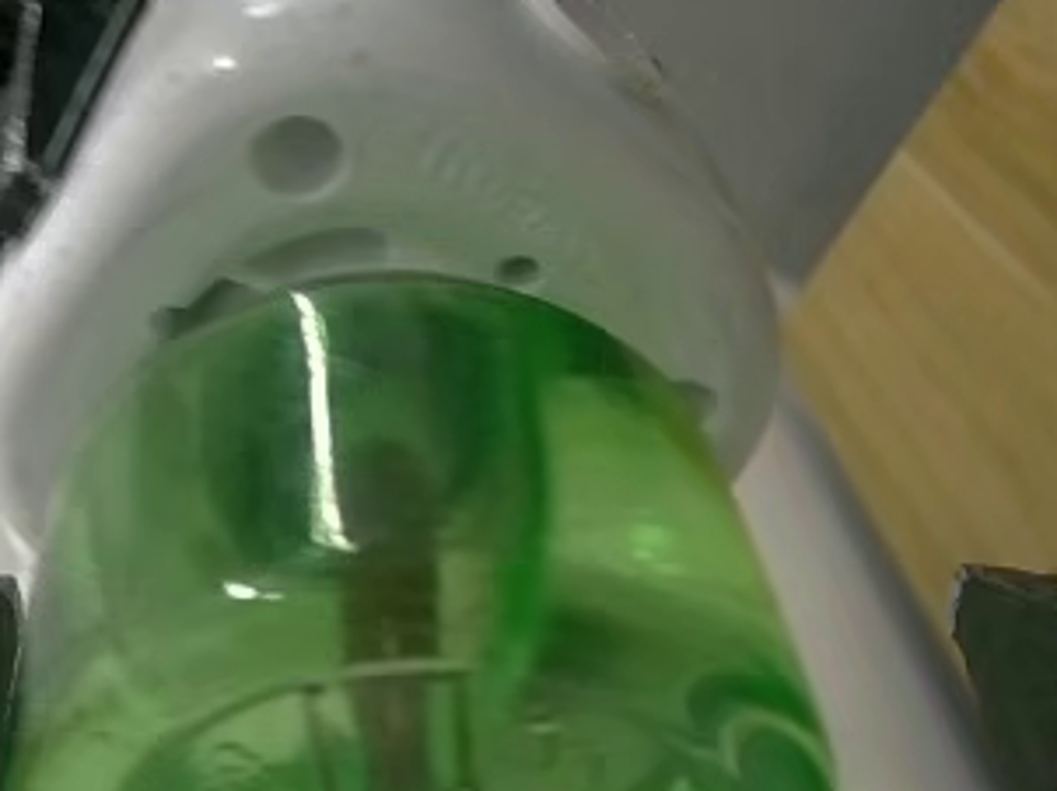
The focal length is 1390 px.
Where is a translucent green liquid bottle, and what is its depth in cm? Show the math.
Location: (337, 673)
Opposite edges: (28, 630), (829, 763)
Span in the image = sqrt((829 - 28)^2 + (763 - 630)^2) = 812 px
Actual span ≈ 5.0 cm
Distance = focal length * actual span / span in the image = 1390 * 5.0 / 812 = 8.6 cm
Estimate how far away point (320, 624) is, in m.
0.079
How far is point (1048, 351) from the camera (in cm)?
41.5
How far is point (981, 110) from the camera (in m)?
0.483
